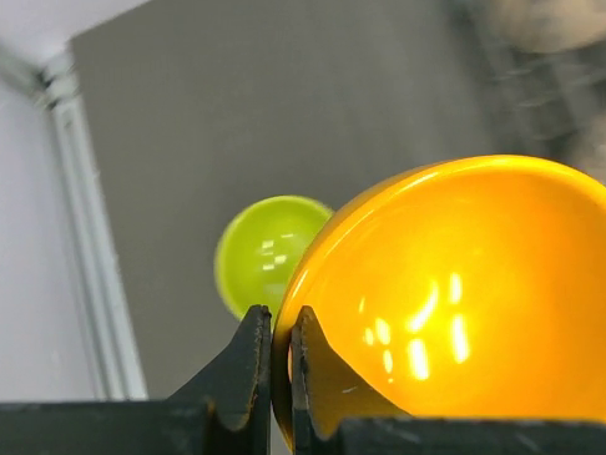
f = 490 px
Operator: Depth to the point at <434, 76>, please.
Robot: About 0.458 m from the camera.
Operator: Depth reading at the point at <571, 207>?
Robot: I'd say 0.139 m.
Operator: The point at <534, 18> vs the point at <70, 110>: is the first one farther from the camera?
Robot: no
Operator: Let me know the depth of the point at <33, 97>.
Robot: The point at <33, 97> sits about 0.575 m away.
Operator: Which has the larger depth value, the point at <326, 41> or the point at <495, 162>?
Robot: Probably the point at <326, 41>.
